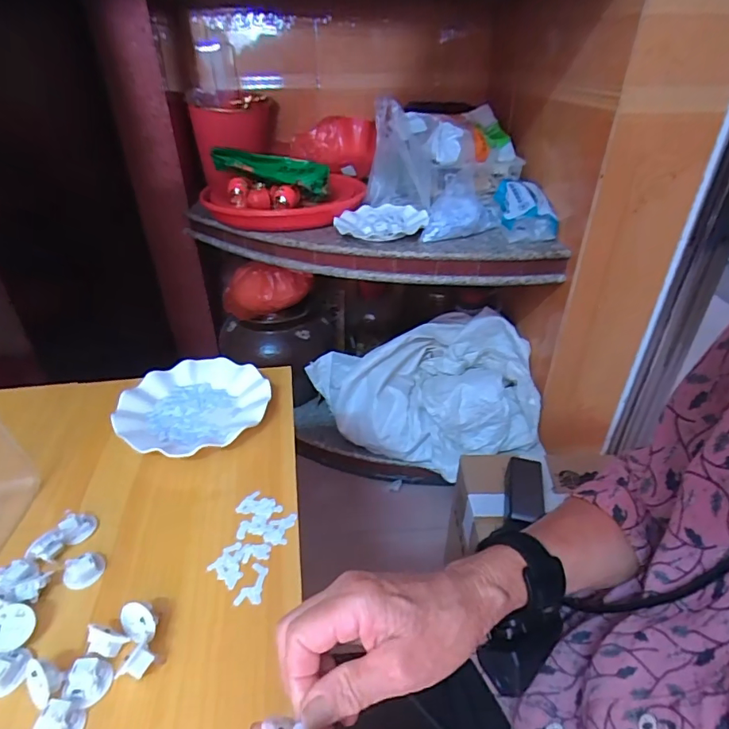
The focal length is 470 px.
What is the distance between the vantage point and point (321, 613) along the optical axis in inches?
10.63

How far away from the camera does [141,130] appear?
100.1 cm

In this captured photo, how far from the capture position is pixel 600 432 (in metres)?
1.068

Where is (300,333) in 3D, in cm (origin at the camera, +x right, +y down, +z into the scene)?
(-16.2, -7.7, 120.1)

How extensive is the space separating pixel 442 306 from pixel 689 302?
0.655 metres

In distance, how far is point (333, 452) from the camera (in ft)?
3.996

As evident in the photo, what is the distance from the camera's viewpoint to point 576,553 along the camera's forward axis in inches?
13.23

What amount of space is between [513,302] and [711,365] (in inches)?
36.74

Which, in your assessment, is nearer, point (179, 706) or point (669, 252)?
point (179, 706)

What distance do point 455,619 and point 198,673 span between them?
22.0 centimetres

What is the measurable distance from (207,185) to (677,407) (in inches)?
43.33

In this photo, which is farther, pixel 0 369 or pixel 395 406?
pixel 395 406

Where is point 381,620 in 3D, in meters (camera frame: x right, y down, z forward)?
(0.009, 0.142, 0.263)

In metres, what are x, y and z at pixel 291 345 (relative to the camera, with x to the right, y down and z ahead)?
(-0.183, -0.047, 1.186)

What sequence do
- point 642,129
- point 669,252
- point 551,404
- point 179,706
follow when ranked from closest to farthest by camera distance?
point 179,706, point 642,129, point 669,252, point 551,404

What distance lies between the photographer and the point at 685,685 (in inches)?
10.14

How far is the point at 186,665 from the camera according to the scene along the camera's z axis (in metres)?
0.365

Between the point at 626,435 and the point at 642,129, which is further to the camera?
the point at 626,435

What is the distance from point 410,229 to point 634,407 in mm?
615

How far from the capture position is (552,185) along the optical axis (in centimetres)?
100.1

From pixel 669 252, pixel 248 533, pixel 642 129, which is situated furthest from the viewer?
pixel 669 252

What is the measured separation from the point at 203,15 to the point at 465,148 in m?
0.786

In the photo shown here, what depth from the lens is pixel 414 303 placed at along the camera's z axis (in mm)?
1452
